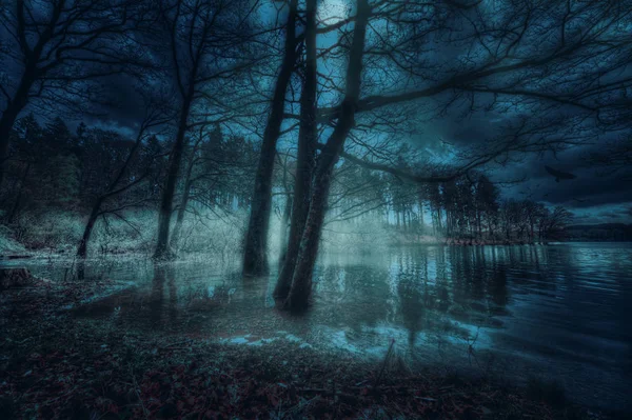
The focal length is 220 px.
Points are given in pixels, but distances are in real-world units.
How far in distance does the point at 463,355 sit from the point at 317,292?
374 cm

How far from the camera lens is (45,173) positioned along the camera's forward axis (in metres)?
24.1

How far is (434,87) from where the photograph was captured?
433cm

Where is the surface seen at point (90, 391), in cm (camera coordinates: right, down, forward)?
(-190, 152, 187)

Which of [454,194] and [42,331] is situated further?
[454,194]

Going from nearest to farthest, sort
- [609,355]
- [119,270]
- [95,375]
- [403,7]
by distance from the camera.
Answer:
1. [95,375]
2. [609,355]
3. [403,7]
4. [119,270]

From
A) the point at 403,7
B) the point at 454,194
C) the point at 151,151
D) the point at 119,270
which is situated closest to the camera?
the point at 403,7

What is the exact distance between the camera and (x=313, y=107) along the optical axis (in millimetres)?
5098

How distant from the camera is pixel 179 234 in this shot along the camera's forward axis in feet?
50.1

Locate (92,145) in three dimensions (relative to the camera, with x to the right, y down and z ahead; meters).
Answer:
(-33.54, -9.63, 33.34)

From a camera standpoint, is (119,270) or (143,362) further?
(119,270)

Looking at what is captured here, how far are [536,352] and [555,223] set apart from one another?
74731 mm

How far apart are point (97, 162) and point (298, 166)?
42.6m

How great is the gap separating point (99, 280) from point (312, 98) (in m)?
7.83

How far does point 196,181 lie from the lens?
13.4 m

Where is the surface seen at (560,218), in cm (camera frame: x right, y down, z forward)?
(4805, 165, 4366)

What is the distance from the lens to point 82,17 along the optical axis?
6059 mm

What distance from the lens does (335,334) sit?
11.7ft

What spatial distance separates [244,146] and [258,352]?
9.53 m

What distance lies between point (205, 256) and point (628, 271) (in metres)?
24.5

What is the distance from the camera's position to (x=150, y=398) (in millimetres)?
1844

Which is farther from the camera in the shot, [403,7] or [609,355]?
[403,7]

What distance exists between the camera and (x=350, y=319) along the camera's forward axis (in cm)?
434
